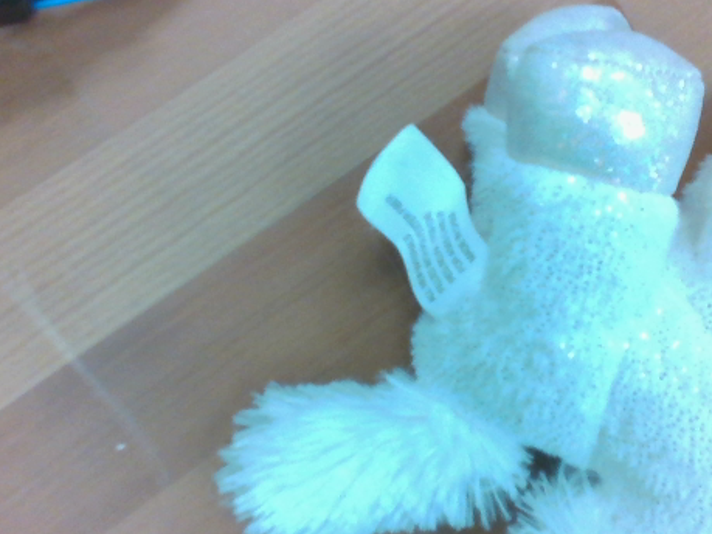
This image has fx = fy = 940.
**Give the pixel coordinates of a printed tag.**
(424,222)

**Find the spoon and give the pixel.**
Not visible

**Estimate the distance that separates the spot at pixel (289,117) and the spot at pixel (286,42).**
2.4 centimeters

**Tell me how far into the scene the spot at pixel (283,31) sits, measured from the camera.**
30.9 centimeters

